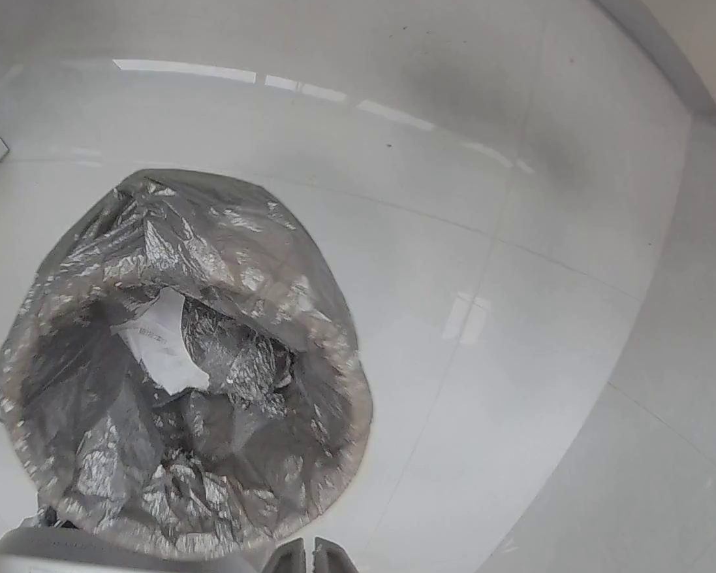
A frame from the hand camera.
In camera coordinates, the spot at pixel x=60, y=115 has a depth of 27.9cm.
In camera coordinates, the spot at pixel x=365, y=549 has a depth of 63.1cm.
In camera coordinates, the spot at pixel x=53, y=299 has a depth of 12.0cm.
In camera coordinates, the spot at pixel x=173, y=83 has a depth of 31.6cm.
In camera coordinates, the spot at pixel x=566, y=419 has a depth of 69.2cm.
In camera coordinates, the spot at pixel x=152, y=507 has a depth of 18.6cm.
